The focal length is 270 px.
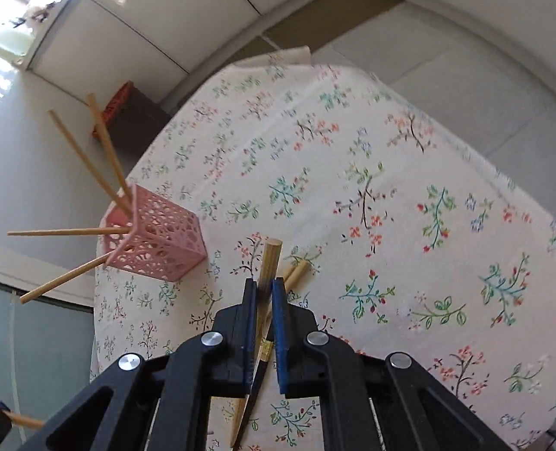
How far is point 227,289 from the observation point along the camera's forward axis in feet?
0.891

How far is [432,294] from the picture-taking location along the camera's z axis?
6.69 inches

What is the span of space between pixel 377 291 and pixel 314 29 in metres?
0.969

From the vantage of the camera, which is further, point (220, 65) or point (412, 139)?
point (220, 65)

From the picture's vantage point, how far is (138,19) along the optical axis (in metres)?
0.684

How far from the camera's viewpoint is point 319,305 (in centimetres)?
21.6

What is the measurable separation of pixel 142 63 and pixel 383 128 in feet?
3.542

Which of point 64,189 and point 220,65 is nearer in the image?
point 64,189

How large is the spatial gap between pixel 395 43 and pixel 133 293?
87.3 cm

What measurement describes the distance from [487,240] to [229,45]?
1175 millimetres

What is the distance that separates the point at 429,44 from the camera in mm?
516

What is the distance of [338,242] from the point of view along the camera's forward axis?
226 mm

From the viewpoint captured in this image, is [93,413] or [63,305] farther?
[63,305]

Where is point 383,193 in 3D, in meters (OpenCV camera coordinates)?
(0.091, -0.027, 0.216)

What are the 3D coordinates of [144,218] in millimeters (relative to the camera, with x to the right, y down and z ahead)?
(-133, -7, 243)

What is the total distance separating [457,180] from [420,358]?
0.143 metres

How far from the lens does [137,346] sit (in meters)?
0.325

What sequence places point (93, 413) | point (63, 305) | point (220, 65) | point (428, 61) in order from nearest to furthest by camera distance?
point (93, 413) < point (63, 305) < point (428, 61) < point (220, 65)

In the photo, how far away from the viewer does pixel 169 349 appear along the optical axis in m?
0.288

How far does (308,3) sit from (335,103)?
1.035 meters

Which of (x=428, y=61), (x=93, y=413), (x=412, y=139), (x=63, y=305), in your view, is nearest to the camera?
(x=93, y=413)

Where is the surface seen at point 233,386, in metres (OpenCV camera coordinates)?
(-0.012, 0.046, 0.066)

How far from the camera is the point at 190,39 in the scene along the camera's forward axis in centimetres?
85.6
